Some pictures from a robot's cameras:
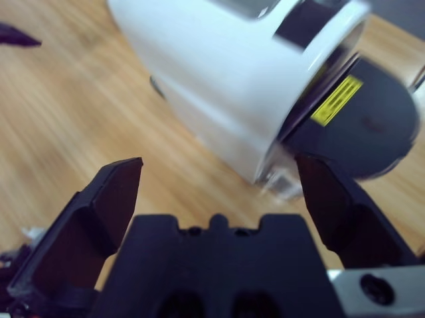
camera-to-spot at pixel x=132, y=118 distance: 14 inches
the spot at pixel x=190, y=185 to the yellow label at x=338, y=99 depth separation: 7 inches
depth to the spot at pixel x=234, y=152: 9 inches
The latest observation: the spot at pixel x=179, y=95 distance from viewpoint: 8 inches
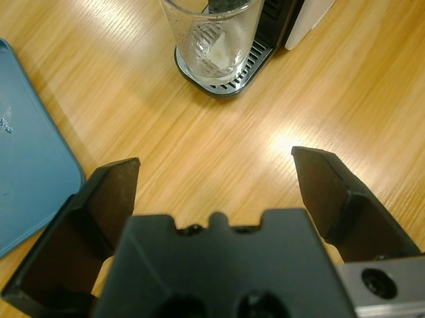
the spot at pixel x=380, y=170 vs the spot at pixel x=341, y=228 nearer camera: The spot at pixel x=341, y=228
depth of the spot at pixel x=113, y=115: 9 inches
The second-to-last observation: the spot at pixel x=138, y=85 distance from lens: 15 inches
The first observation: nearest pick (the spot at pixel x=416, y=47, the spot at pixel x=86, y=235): The spot at pixel x=86, y=235
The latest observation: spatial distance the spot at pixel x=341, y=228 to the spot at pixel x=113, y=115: 9 inches
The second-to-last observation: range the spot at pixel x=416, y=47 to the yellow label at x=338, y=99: 15 inches
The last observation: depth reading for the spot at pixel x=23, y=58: 9 inches
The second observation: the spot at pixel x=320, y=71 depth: 9 inches
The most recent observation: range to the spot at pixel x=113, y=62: 9 inches
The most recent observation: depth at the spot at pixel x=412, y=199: 8 inches
